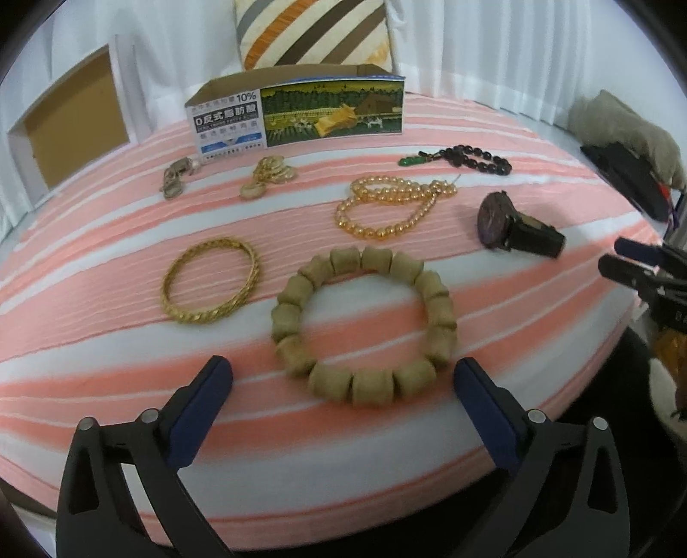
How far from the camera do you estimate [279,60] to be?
43.5cm

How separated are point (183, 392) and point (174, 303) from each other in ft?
0.260

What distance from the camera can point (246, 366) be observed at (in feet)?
0.371

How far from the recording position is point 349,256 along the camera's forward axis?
0.143 metres

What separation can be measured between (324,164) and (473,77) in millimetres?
819

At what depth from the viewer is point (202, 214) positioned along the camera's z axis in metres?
0.197

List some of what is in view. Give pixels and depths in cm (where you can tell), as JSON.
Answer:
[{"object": "gold bangle", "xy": [211, 281]}, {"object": "tan wooden bead bracelet", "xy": [365, 329]}, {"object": "amber bead necklace", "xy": [387, 206]}, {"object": "white box lid", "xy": [69, 125]}, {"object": "dark watch", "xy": [515, 228], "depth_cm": 13.9}, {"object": "open printed cardboard box", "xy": [301, 107], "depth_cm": 26.0}]

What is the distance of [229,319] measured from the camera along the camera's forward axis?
0.130 meters

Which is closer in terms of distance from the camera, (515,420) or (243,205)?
(515,420)

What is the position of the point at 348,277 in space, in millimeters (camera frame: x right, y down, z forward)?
(4, -4, 147)

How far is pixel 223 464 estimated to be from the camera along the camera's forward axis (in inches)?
3.24

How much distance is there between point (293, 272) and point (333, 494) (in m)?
0.116

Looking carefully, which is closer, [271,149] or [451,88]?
[271,149]

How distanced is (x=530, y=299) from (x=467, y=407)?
0.090 meters

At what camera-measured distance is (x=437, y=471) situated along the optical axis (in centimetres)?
8.1

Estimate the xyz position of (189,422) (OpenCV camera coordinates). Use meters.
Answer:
(-0.050, 0.046, 0.068)

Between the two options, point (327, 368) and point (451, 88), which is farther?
point (451, 88)

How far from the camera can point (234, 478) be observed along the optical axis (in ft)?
0.259
